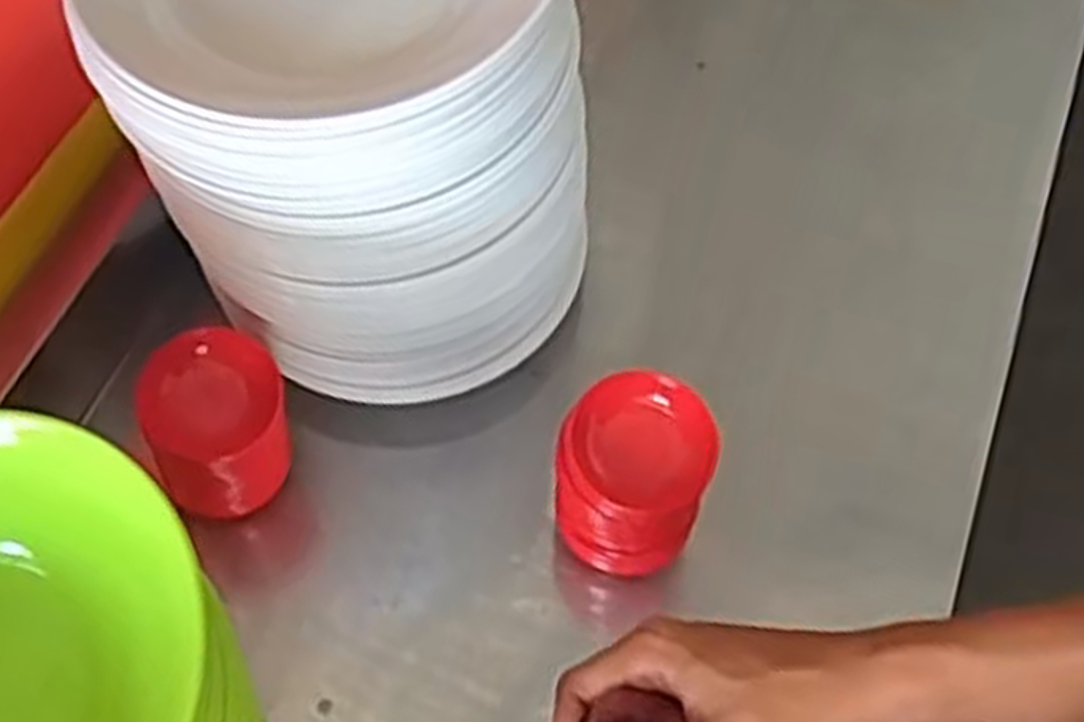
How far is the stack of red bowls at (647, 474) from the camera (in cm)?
62.8
